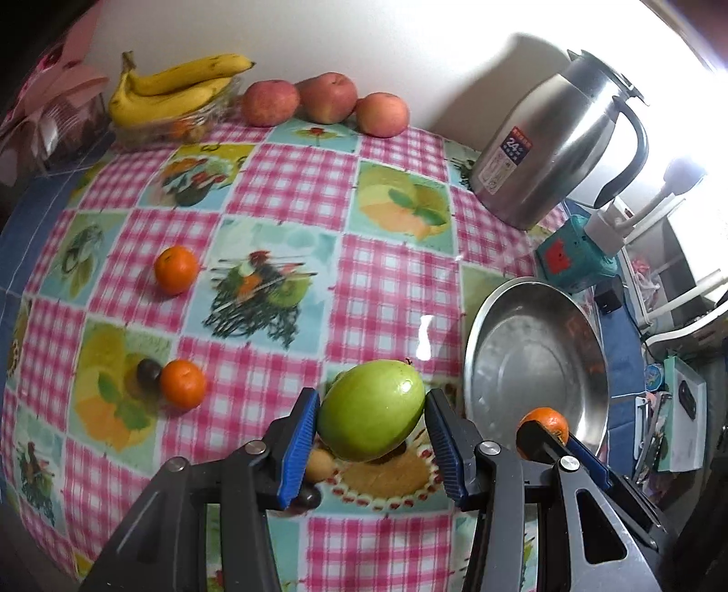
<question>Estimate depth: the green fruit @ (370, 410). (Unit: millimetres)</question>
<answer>99 millimetres</answer>
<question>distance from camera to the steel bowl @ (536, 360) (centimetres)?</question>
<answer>26.8 centimetres</answer>
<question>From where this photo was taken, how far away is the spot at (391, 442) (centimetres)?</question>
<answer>10.2 centimetres</answer>
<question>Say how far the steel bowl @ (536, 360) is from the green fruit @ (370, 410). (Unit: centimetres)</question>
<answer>25.0 centimetres</answer>
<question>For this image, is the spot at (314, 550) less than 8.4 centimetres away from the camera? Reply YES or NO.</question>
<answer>NO</answer>
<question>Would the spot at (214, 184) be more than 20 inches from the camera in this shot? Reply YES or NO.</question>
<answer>NO</answer>
